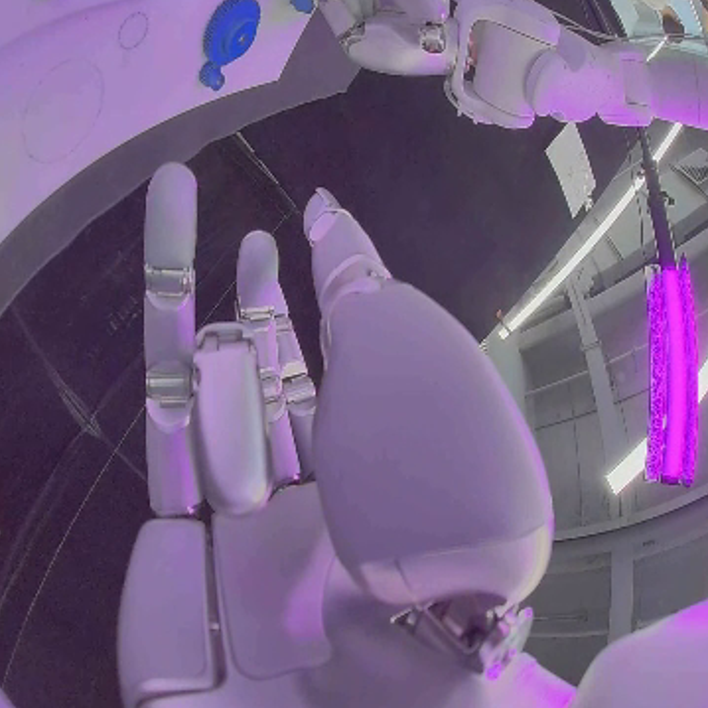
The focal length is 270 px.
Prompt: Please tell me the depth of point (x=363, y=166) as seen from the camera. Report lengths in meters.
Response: around 0.913 metres

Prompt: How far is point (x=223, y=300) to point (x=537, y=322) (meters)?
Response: around 3.452 metres

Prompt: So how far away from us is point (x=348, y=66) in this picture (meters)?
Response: around 0.486 metres

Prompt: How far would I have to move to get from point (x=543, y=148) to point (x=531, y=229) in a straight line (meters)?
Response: around 0.293 metres

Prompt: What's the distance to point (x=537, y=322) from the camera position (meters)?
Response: around 2.885 metres

